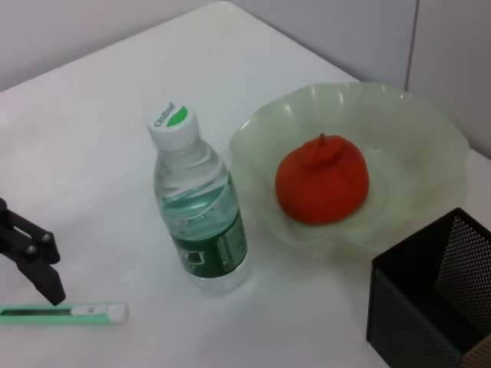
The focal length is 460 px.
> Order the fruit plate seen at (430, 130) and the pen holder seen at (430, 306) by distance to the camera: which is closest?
pen holder
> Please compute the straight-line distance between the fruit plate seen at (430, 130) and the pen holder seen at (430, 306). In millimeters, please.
171
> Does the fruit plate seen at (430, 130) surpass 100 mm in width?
Yes.
